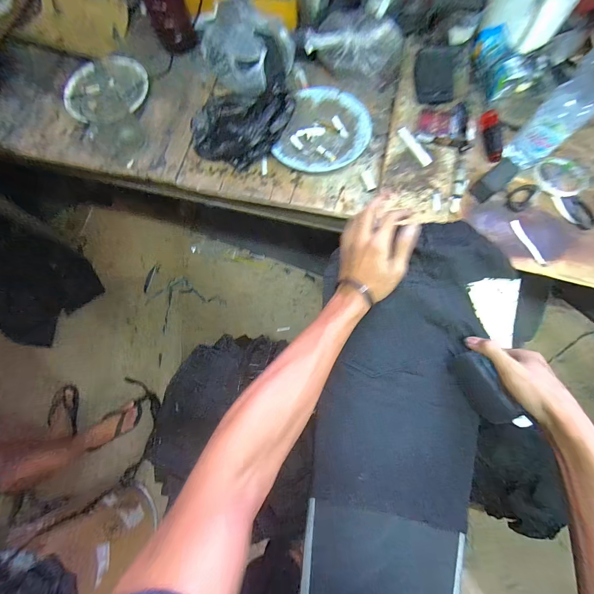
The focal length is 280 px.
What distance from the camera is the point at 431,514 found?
0.360 m

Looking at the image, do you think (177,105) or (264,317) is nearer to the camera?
(177,105)

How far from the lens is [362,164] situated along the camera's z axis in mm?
536

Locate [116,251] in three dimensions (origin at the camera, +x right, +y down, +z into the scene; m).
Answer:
(-0.885, -0.224, 1.360)

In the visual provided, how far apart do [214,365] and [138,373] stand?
853 millimetres

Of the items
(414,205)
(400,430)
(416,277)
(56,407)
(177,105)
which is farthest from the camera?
(56,407)

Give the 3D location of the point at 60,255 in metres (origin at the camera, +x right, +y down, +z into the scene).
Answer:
(-1.092, -0.190, 1.281)

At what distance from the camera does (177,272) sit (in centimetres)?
129.4

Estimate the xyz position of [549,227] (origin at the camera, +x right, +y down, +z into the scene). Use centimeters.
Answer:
(43.4, -12.0, 47.7)

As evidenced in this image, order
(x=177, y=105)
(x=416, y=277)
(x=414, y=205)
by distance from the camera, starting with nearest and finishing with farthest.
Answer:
1. (x=416, y=277)
2. (x=414, y=205)
3. (x=177, y=105)

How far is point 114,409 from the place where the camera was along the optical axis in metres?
1.144

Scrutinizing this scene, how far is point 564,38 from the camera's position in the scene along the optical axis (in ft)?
1.846

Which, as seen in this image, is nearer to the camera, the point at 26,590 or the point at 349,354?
the point at 349,354

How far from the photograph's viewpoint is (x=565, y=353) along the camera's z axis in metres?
1.208

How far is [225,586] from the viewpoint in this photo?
0.175 meters

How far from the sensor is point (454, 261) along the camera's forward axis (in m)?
0.421

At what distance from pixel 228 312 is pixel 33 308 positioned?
83.5cm

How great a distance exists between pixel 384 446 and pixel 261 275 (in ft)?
3.338

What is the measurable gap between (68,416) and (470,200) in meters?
1.569

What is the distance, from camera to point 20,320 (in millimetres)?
1203

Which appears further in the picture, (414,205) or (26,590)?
(26,590)

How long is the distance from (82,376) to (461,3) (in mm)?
1704

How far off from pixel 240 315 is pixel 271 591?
0.938 metres
